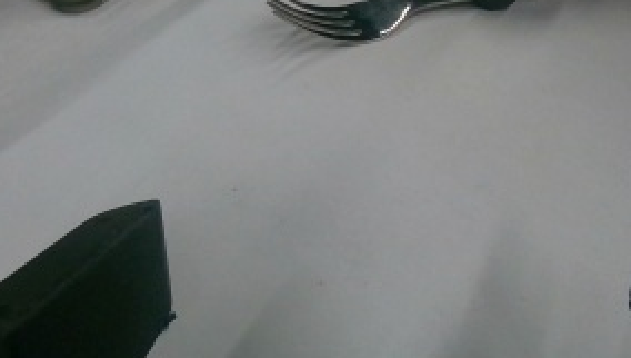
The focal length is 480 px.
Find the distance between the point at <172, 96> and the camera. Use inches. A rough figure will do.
Estimated at 7 inches.
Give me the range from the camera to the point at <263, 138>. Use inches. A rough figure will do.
Estimated at 6 inches.
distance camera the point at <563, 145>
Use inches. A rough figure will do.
The camera is 7 inches from the point at <563, 145>.
